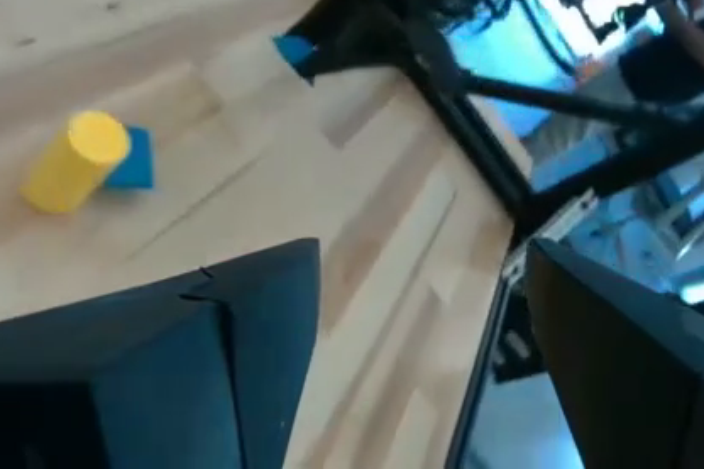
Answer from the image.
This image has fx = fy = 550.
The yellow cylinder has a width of 1.1 in.
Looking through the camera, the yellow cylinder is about 10.2 in away.
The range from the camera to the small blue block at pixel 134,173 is 12.6 in.
